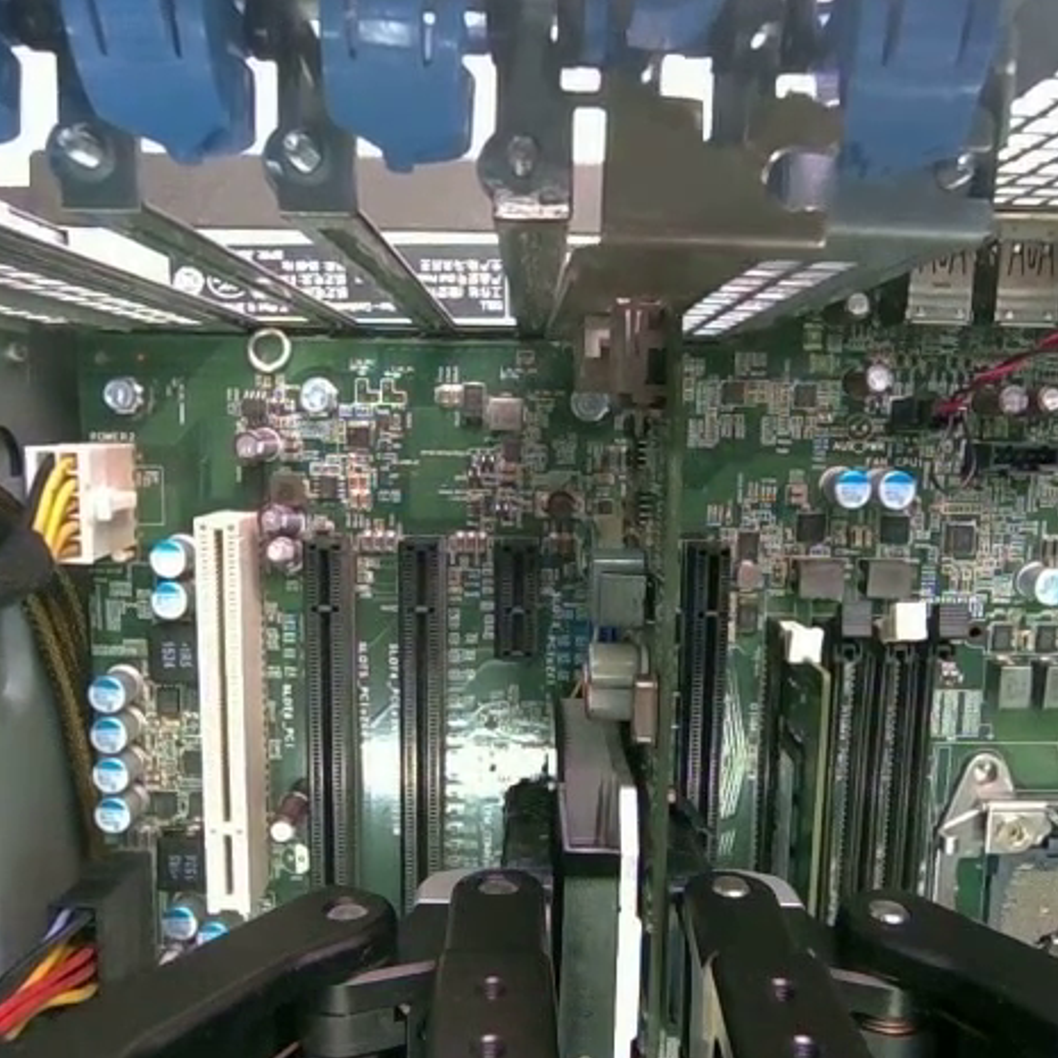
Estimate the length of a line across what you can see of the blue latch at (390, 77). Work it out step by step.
Real span ≈ 1.1 cm
Edges: (324, 77), (467, 77)
Apparent span = 467 - 324 = 143 px
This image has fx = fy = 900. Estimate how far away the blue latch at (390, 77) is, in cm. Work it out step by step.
Depth = focal length × real span / apparent span = 900 × 1.1 / 143 = 6.9 cm
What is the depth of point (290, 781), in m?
0.20
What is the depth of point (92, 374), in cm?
19.1
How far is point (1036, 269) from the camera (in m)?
0.18
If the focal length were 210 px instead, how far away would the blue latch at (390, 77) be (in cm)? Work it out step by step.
Depth = focal length × real span / apparent span = 210 × 1.1 / 143 = 1.6 cm
